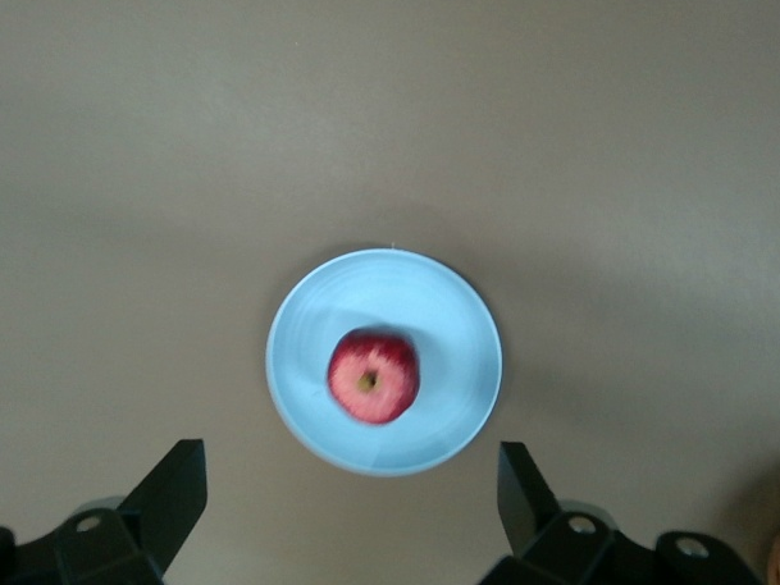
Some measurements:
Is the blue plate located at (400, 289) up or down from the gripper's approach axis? It's up in the gripper's frame.
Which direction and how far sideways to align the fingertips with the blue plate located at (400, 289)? Probably 2.4 cm to the right.
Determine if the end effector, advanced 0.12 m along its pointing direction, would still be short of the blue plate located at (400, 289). Yep
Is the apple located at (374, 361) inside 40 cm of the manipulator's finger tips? Yep
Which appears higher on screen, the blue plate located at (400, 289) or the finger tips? In the photo, the blue plate located at (400, 289) appears higher than the finger tips.
